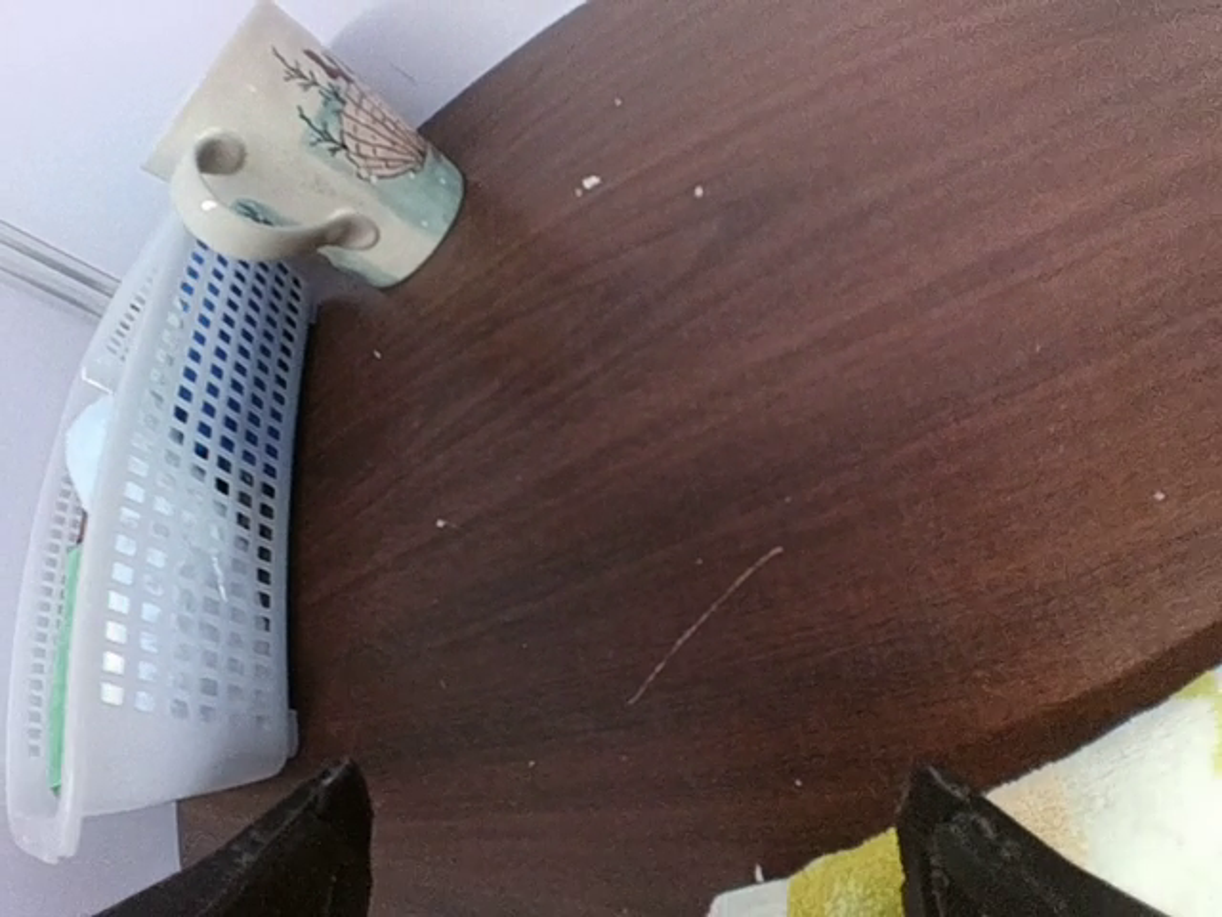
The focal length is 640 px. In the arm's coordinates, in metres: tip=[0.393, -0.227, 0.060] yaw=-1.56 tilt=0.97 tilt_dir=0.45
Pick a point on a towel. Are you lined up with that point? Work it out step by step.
Towel: at (1127, 807)
Where the gripper would land if lowered straight down: (754, 789)
Gap right in the image ~ 0.080 m
Gap up in the image ~ -0.011 m
Image right, in the arm's axes = (cos(yaw), sin(yaw)) = (cos(-1.56), sin(-1.56)) = (0.011, -1.000)
Image up, in the arm's axes = (-sin(yaw), cos(yaw)) = (1.000, 0.011)
Move = gap right * image right + gap up * image up = 0.080 * (0.011, -1.000) + (-0.011) * (1.000, 0.011) = (-0.010, -0.080) m
Goal = tip + move = (0.393, -0.227) + (-0.010, -0.080) = (0.383, -0.307) m
Length of the move = sqrt((-0.010)**2 + (-0.080)**2) = 0.081 m
Lined up (within 0.02 m)? 0.081 >= 0.02, so no
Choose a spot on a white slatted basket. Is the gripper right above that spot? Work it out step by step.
White slatted basket: at (176, 707)
Where the gripper would land if lowered straight down: (754, 789)
Gap right in the image ~ -0.180 m
Gap up in the image ~ 0.008 m
Image right, in the arm's axes = (cos(yaw), sin(yaw)) = (cos(-1.56), sin(-1.56)) = (0.011, -1.000)
Image up, in the arm's axes = (-sin(yaw), cos(yaw)) = (1.000, 0.011)
Move = gap right * image right + gap up * image up = -0.180 * (0.011, -1.000) + 0.008 * (1.000, 0.011) = (0.006, 0.180) m
Goal = tip + move = (0.393, -0.227) + (0.006, 0.180) = (0.399, -0.047) m
Length of the move = sqrt(0.006**2 + 0.180**2) = 0.180 m
Lined up (within 0.02 m)? 0.180 >= 0.02, so no
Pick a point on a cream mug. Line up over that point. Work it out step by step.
Cream mug: at (281, 157)
Where the gripper would land if lowered straight down: (754, 789)
Gap right in the image ~ -0.138 m
Gap up in the image ~ 0.211 m
Image right, in the arm's axes = (cos(yaw), sin(yaw)) = (cos(-1.56), sin(-1.56)) = (0.011, -1.000)
Image up, in the arm's axes = (-sin(yaw), cos(yaw)) = (1.000, 0.011)
Move = gap right * image right + gap up * image up = -0.138 * (0.011, -1.000) + 0.211 * (1.000, 0.011) = (0.209, 0.140) m
Goal = tip + move = (0.393, -0.227) + (0.209, 0.140) = (0.602, -0.087) m
Length of the move = sqrt(0.209**2 + 0.140**2) = 0.252 m
Already lined up (within 0.02 m)? 0.252 >= 0.02, so no
